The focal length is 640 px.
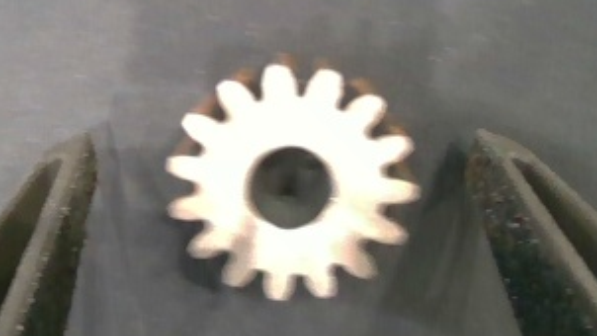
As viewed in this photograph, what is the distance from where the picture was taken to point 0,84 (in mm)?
128

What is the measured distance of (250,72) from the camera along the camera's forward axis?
0.417ft

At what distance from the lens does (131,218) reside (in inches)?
5.32

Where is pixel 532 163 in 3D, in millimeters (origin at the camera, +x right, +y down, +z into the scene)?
(39, -1, 113)

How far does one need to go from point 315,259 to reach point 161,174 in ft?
0.130

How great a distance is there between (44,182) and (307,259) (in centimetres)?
4.7

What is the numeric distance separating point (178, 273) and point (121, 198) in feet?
0.068

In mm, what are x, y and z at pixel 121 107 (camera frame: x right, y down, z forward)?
(-37, -12, 129)

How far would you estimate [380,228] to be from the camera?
0.373ft

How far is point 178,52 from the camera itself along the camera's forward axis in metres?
0.126

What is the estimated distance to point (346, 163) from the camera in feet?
0.366

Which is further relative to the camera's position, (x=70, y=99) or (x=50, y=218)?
(x=70, y=99)

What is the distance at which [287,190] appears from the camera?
12.5 centimetres

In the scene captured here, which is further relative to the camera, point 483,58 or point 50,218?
point 483,58

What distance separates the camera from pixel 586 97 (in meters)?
0.129

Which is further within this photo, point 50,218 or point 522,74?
point 522,74

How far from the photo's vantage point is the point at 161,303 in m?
0.140

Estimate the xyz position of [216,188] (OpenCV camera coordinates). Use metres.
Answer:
(-0.015, 0.004, 0.112)

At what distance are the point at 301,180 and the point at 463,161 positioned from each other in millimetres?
33

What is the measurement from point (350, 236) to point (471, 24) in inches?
1.83

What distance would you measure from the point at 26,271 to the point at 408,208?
3.08 inches
